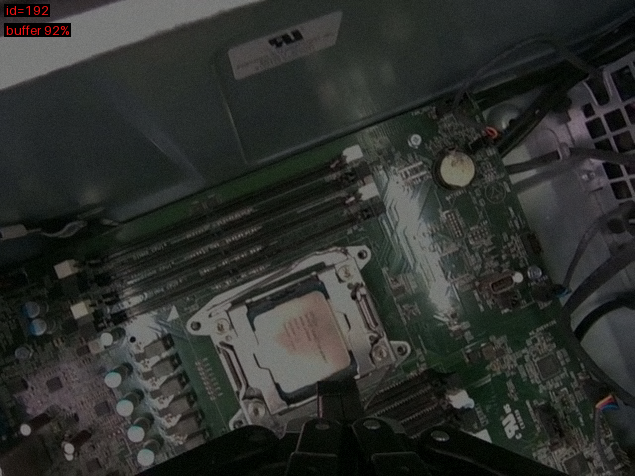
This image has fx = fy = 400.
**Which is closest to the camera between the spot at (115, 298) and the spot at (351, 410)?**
Checking the spot at (115, 298) against the spot at (351, 410), the one with less depth is the spot at (351, 410).

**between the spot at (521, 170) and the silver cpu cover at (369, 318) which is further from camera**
In terms of distance to the camera, between the spot at (521, 170) and the silver cpu cover at (369, 318) the larger belongs to the spot at (521, 170).

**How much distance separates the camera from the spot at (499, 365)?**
Relative to the camera, the spot at (499, 365) sits at a depth of 21.7 cm.

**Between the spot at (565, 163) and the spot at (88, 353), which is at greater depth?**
Of the spot at (565, 163) and the spot at (88, 353), the one farther from the camera is the spot at (565, 163).

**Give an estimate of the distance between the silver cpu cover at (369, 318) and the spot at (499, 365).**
The 3D distance between the silver cpu cover at (369, 318) and the spot at (499, 365) comes to 8.0 cm.

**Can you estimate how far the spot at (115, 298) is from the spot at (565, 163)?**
The spot at (565, 163) and the spot at (115, 298) sit about 26.9 cm from each other.

